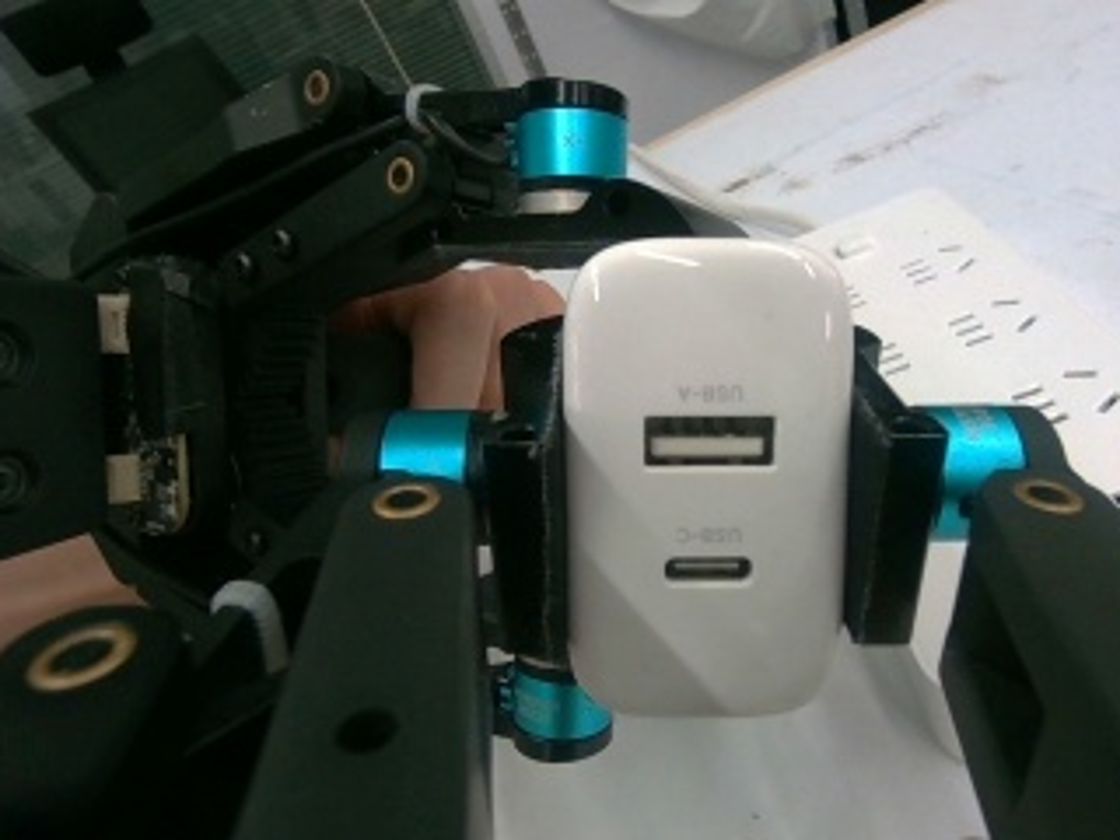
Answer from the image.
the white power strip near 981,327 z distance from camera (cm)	23.2
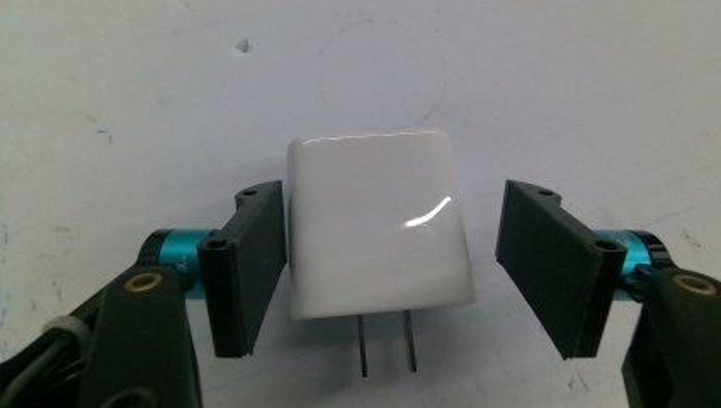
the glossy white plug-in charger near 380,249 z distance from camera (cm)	8.7
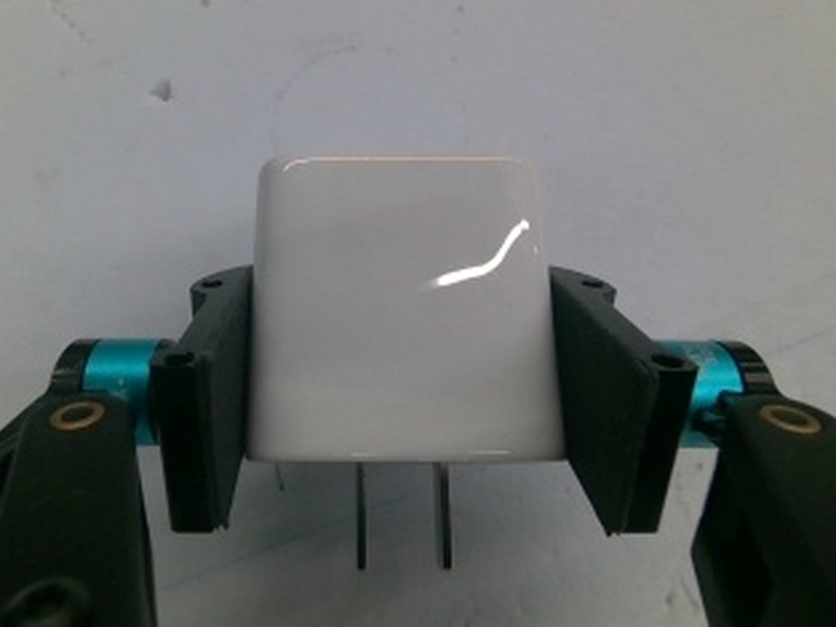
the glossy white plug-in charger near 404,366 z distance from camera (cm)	7.6
